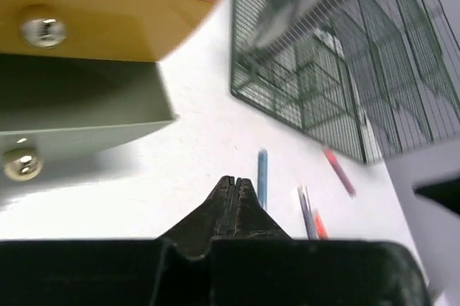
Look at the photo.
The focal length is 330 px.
How far forward of the tool tip is the metal knob located at (22,163), along the tool axis?
A) 0.045 m
B) 0.071 m
A
Left or right: which way must the jaws travel to line up with the blue pen located at (263,155)?
A) right
B) left
A
Based on this wrist cam shot, is the metal knob located at (22,163) left of where the TCP is now?
A) No
B) Yes
B
Along the approach direction, how far must the gripper still advance to reach the blue pen located at (263,155)?
A) 0.856 m
B) 0.111 m
C) 0.434 m
D) 0.220 m
D
